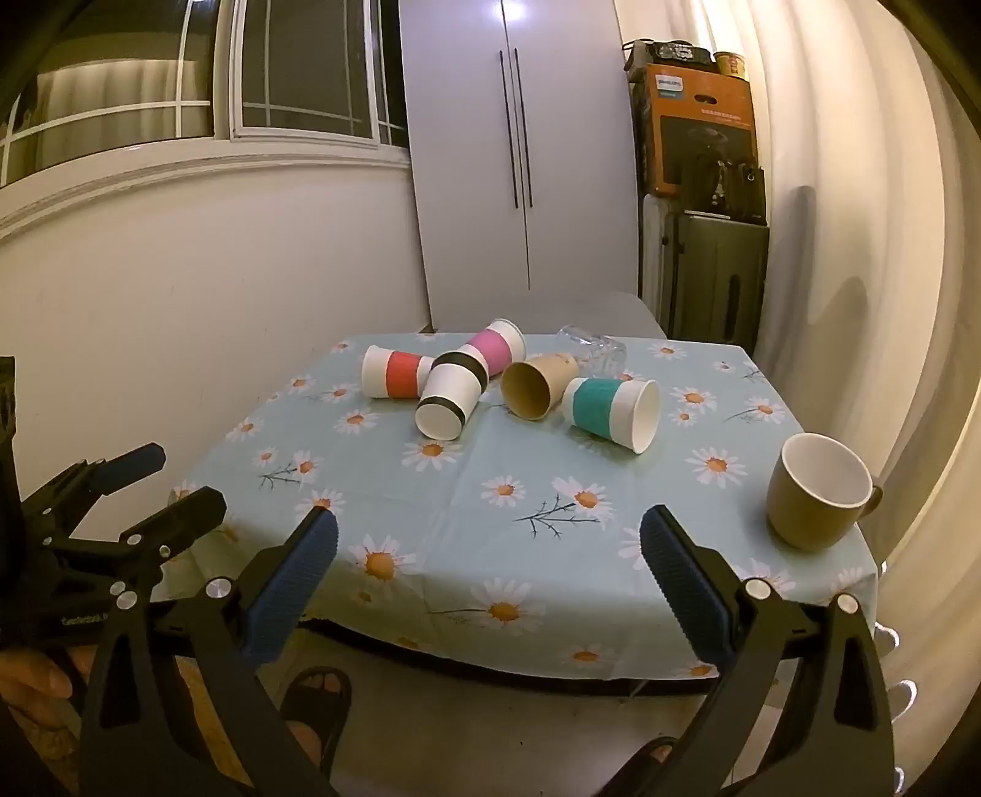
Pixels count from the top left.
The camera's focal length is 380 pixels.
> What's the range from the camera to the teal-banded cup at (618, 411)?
34.0 centimeters
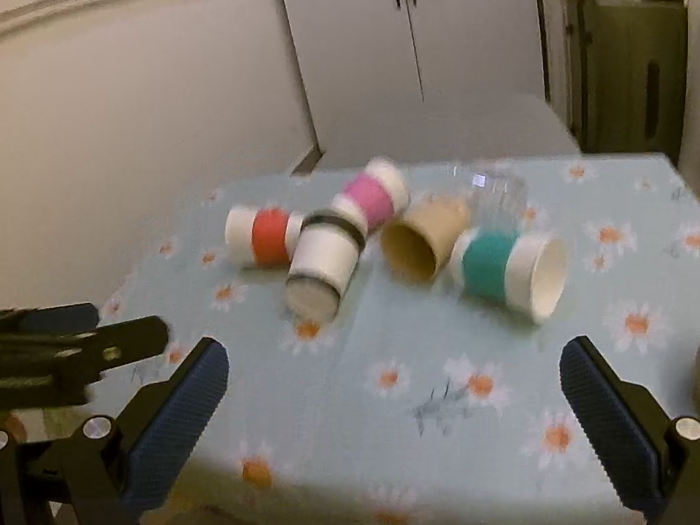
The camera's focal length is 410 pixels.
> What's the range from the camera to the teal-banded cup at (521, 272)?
31.2 centimeters
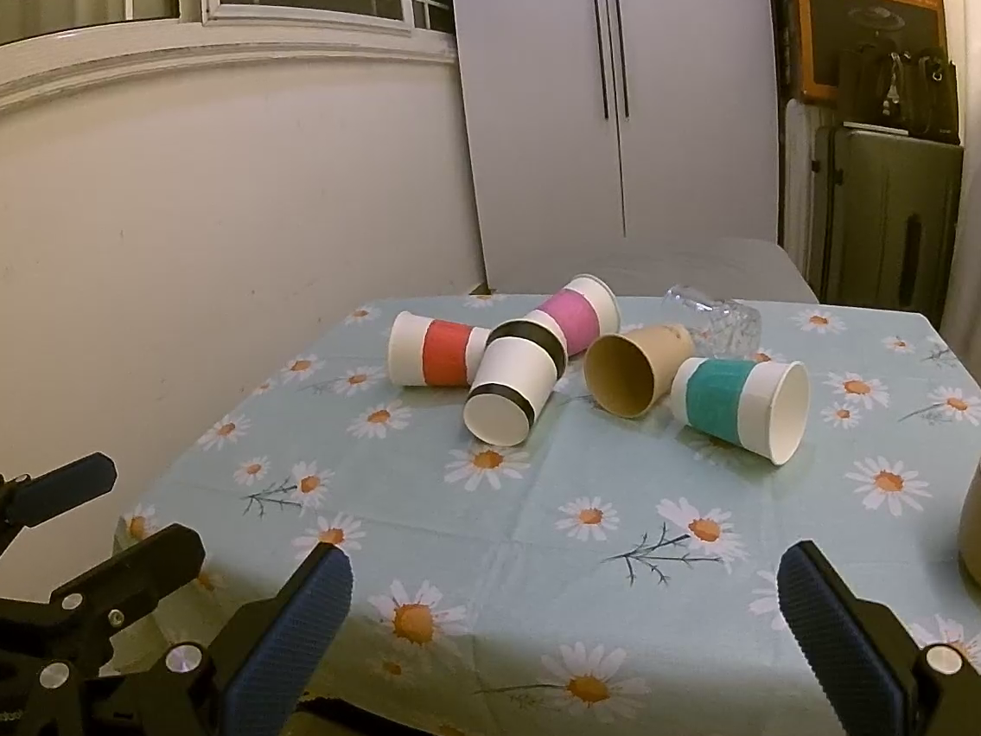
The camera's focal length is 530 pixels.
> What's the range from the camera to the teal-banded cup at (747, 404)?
34.1 centimeters
